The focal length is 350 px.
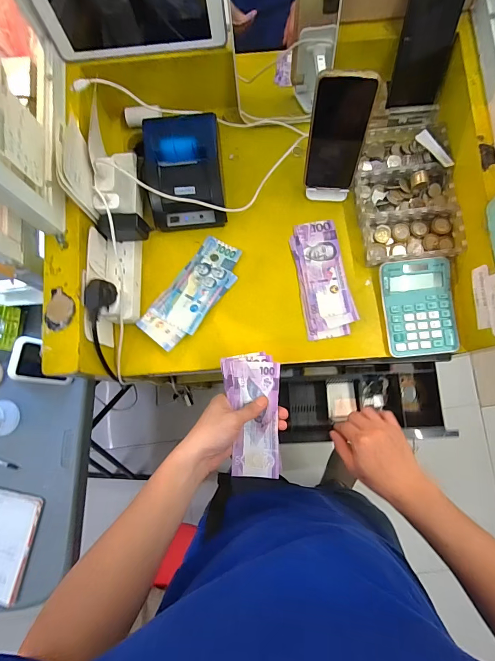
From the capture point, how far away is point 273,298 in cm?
56.0

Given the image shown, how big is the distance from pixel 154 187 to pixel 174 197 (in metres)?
0.032

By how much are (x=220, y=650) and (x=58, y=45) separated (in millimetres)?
726

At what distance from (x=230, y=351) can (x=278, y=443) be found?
0.161 m

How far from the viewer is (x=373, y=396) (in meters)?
0.590

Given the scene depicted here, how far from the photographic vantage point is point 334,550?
1.065 ft

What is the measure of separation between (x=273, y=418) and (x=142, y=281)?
1.004ft

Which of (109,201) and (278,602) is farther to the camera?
(109,201)

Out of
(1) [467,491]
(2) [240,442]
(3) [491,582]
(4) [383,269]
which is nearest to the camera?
(3) [491,582]

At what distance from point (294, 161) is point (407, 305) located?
0.973 ft

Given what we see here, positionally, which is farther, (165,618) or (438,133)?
(438,133)

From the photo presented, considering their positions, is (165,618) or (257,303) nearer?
(165,618)

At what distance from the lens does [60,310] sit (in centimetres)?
46.9

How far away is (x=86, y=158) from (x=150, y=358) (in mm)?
293

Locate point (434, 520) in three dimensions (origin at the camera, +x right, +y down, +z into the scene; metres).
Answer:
(0.219, 0.223, 0.388)

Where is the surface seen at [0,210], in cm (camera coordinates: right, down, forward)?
(-29.9, -14.4, 44.1)

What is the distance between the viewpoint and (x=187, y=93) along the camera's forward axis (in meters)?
0.610

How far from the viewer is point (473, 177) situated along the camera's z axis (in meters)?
0.490

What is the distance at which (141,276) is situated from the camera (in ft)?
1.897

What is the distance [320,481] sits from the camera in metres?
1.349

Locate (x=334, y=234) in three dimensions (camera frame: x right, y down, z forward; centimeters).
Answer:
(14.1, -15.4, 56.6)

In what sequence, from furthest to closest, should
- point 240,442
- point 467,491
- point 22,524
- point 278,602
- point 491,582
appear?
point 467,491 → point 22,524 → point 240,442 → point 491,582 → point 278,602

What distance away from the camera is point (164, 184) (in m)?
0.544
